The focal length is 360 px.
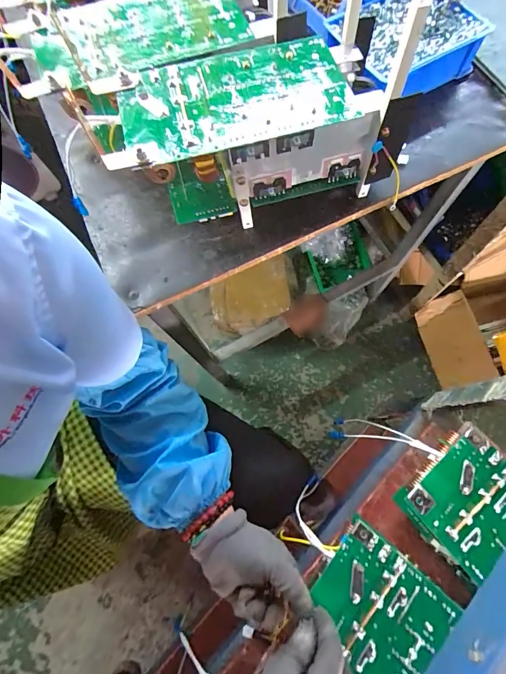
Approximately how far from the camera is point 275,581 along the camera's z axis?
39.1 cm

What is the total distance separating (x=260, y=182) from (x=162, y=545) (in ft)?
3.321

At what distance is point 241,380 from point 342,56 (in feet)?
2.999

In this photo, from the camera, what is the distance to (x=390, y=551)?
0.408 m

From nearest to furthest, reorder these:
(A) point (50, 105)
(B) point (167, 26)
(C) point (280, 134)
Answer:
(C) point (280, 134) < (B) point (167, 26) < (A) point (50, 105)

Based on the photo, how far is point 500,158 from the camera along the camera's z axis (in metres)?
0.671

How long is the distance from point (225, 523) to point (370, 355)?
2.719 ft

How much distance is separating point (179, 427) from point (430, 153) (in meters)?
0.498

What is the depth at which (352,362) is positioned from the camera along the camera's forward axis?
1130 mm

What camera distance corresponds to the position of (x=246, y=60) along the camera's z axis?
1.109 feet

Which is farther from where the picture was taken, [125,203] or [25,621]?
[25,621]

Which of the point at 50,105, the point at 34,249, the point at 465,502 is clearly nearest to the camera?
the point at 34,249

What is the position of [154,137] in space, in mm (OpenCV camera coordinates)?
(-90, -188, 321)

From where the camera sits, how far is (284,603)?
1.335ft

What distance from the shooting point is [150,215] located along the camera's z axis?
45.6 centimetres

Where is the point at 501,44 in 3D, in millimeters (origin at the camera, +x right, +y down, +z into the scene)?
(406, -479, 500)

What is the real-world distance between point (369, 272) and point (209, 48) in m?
0.681

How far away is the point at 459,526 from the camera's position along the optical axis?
16.03 inches

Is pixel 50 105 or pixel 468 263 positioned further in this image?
pixel 468 263

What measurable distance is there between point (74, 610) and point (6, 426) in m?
1.050

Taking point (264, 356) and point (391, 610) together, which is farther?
point (264, 356)

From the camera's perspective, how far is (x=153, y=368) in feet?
1.386

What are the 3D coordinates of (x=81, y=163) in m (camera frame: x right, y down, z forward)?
(-0.229, -0.238, 0.479)
